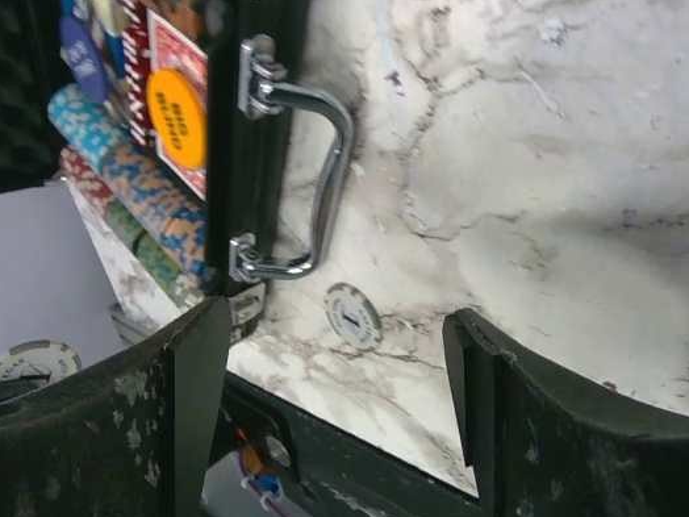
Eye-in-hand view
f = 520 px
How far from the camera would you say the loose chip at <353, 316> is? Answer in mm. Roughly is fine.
roughly 270 mm

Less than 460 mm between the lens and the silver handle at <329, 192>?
yes

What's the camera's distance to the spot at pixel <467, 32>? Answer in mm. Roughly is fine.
roughly 160 mm

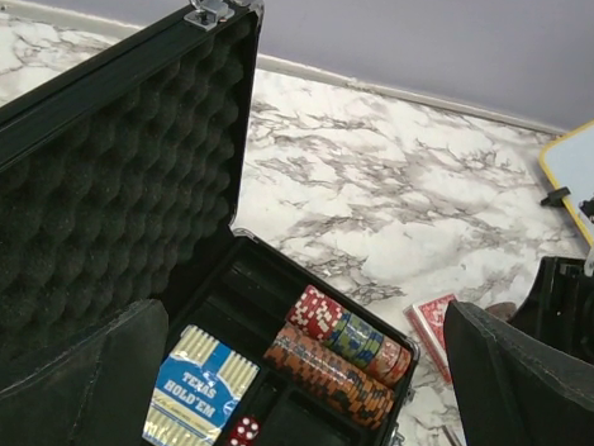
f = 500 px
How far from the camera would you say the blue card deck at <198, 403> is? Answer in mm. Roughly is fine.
roughly 363 mm

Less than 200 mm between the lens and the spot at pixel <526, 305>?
no

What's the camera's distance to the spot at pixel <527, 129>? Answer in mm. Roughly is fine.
roughly 835 mm

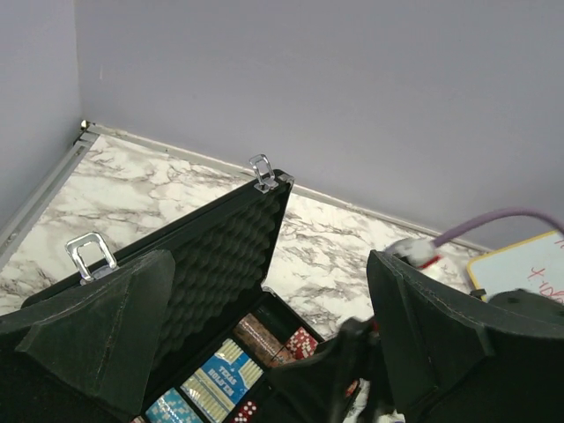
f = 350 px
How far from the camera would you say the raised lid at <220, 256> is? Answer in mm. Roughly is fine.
roughly 406 mm

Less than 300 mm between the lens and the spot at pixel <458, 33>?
no

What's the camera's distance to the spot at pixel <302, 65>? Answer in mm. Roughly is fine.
roughly 614 mm

